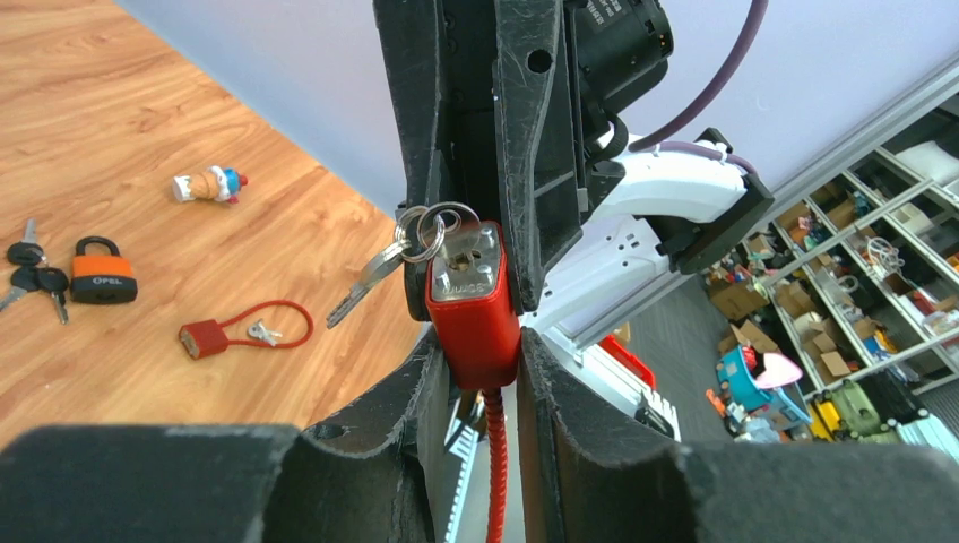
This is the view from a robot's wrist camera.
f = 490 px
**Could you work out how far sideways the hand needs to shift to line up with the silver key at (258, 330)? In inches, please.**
I'd say 9.6 in to the left.

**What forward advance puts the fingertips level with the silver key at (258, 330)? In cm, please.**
19.8 cm.

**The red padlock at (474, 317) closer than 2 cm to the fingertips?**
Nope

